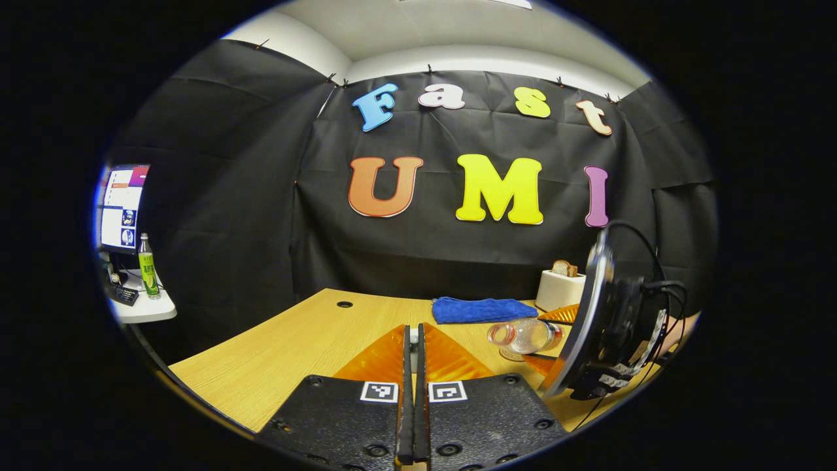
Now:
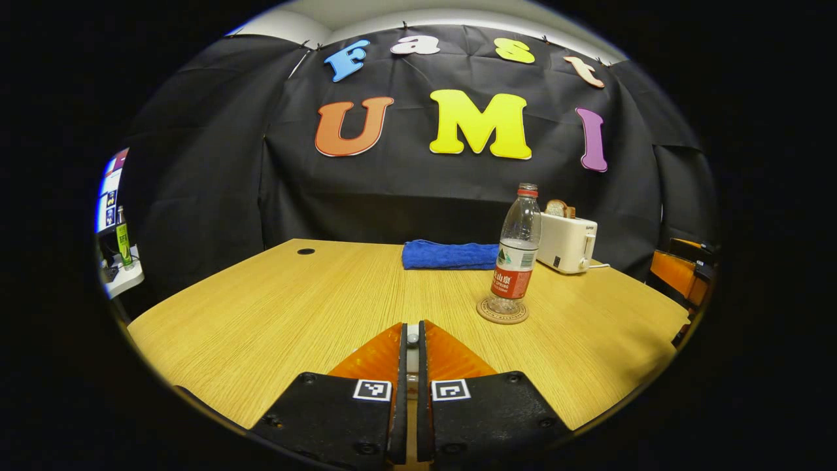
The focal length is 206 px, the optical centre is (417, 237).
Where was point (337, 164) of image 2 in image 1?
[370, 224]
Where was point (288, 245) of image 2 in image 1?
[324, 296]
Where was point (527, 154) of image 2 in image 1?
[539, 219]
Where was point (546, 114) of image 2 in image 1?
[558, 175]
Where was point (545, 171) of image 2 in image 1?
[553, 233]
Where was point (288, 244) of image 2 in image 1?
[324, 295]
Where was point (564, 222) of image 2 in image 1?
[567, 280]
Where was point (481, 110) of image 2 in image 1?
[502, 176]
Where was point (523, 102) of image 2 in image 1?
[538, 166]
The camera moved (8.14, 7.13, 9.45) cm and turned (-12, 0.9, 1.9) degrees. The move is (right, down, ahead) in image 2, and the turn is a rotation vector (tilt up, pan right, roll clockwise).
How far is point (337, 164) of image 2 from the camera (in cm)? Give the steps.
Match in image 1: (370, 224)
Lens distortion: too large to triangulate
Depth ≈ 60.1 cm
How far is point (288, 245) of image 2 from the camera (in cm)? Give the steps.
Match in image 1: (324, 296)
Lens distortion: too large to triangulate
Depth ≈ 54.4 cm
